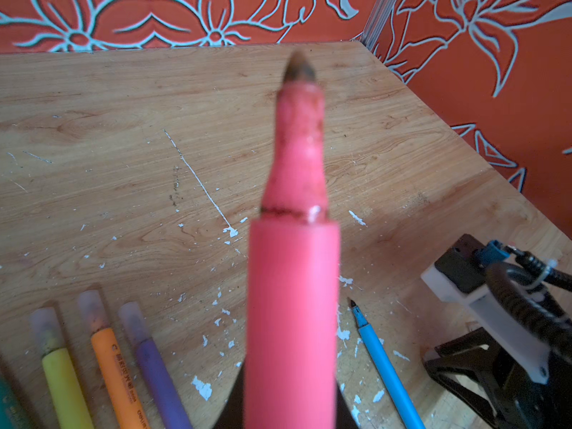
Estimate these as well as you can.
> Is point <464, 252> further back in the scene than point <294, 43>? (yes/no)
no
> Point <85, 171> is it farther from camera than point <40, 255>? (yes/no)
yes
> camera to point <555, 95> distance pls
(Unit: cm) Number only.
45.9
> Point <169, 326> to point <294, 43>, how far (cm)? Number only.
60.4
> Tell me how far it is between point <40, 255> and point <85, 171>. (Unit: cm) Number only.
9.7
